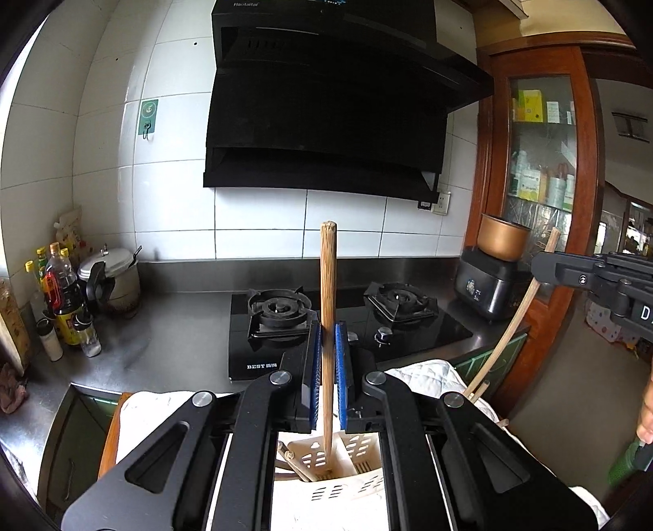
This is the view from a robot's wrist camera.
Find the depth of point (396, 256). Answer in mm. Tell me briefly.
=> Relative to the camera, point (396, 256) sits at a depth of 1106 mm.
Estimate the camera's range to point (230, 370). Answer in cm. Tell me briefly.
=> The camera is separated from point (230, 370) by 51.8 cm.
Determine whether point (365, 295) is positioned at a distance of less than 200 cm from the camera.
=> yes
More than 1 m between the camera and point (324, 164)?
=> no
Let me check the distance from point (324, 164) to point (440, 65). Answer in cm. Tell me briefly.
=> The distance separating point (324, 164) and point (440, 65) is roughly 52.5 cm.
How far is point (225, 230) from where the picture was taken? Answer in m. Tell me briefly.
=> Along the camera's viewing axis, point (225, 230) is 0.846 m out.
